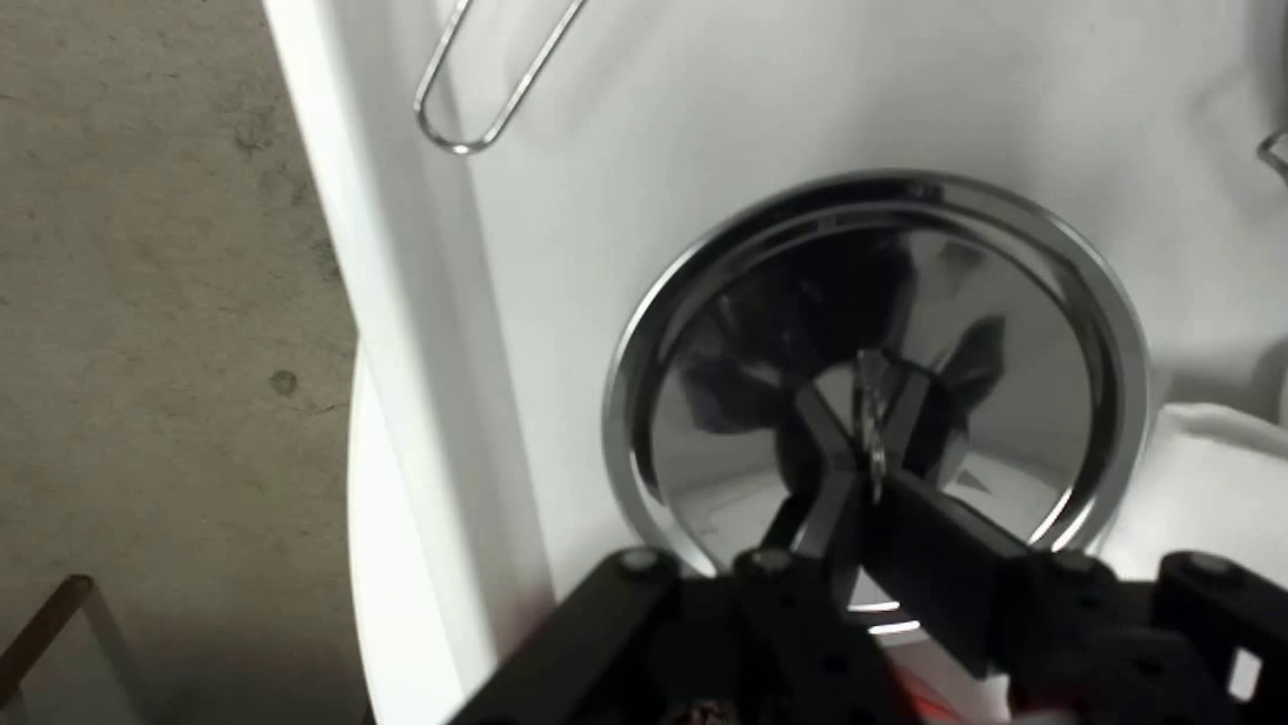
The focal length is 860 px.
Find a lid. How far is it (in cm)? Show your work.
Position in the image: (889, 274)
Opposite edges: (610, 385), (1144, 347)
Span in pixels = sqrt((1144 - 610)^2 + (385 - 347)^2) = 535 px
Actual span ≈ 12.0 cm
Distance = focal length * actual span / span in pixels = 860 * 12.0 / 535 = 19.3 cm
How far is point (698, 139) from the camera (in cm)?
20.0
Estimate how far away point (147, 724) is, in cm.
146.6
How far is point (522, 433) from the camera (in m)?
0.244
